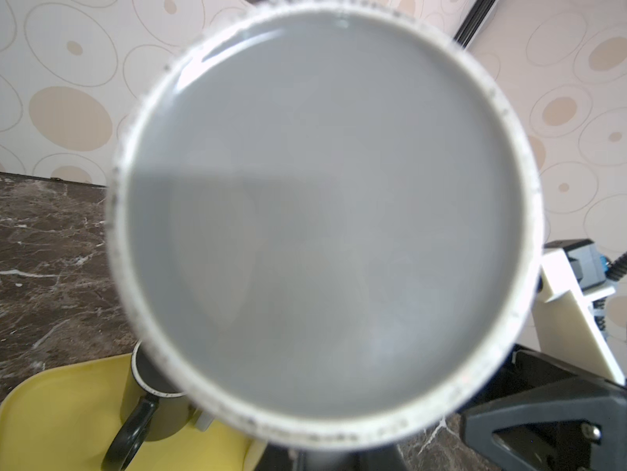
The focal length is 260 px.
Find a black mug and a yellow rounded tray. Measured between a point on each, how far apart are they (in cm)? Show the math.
Black mug: at (157, 411), depth ≈ 25.1 cm
Yellow rounded tray: at (58, 422), depth ≈ 26.0 cm
Difference across the image ≈ 10.6 cm
Depth difference = 26.0 - 25.1 = 0.9 cm
Straight-line distance = √(difference across the image² + depth difference²) = √(10.6² + 0.9²) = 10.6 cm
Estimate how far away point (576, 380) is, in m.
0.151
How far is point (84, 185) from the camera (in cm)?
49.5
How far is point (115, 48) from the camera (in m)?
0.434
